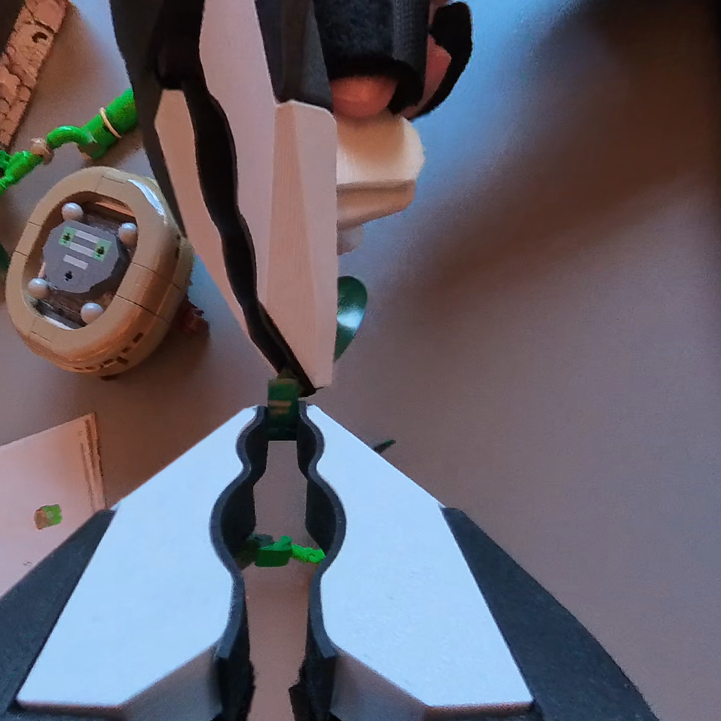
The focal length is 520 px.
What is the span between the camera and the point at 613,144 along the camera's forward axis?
249mm

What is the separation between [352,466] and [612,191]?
0.622 ft

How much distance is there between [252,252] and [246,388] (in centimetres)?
12.9

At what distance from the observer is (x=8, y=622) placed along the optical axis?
0.063 m

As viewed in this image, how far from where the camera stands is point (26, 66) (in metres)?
0.365

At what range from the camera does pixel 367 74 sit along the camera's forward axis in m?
0.150

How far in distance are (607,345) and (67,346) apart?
0.228m

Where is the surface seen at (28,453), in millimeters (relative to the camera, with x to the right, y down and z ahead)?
(-199, 56, 282)

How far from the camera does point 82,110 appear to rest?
0.353 meters

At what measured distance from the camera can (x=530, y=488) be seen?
21.1 cm

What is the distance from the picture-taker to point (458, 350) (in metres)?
0.237

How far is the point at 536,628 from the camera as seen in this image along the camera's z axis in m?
0.072

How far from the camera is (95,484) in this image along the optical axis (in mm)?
263

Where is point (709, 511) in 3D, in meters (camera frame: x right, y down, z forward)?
(0.120, 0.056, 0.195)

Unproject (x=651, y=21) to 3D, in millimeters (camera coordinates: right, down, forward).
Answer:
(113, -131, 262)
